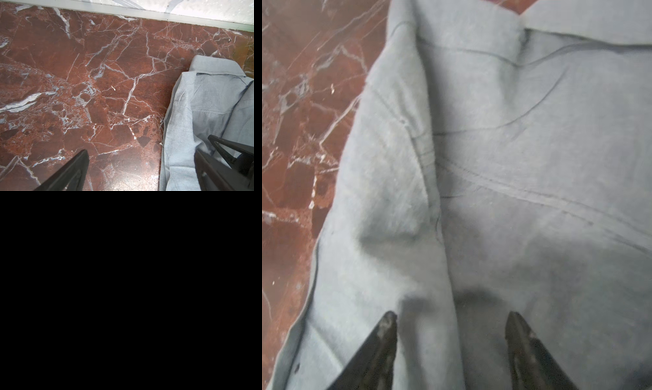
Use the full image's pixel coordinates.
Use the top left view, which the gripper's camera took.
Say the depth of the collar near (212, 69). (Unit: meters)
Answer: Somewhere near 0.252 m.
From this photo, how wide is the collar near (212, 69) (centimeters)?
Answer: It's about 3.7 cm across.
